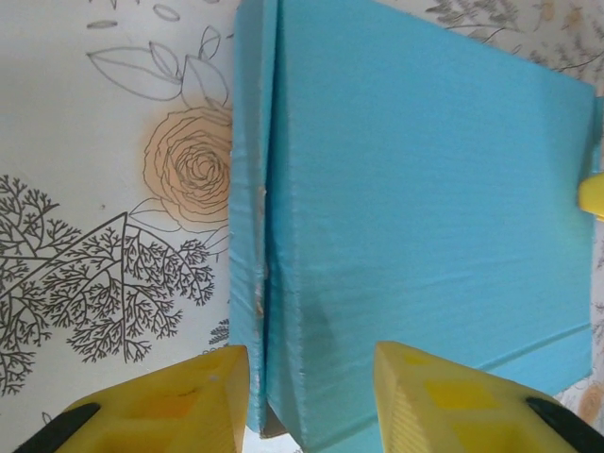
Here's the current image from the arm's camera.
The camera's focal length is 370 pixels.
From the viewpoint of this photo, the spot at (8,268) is four inches away.
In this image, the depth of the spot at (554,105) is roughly seven inches.
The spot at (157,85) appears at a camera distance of four inches.
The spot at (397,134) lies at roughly five inches from the camera.
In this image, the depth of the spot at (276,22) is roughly four inches.
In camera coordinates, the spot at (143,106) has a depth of four inches.
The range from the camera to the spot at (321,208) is four inches.
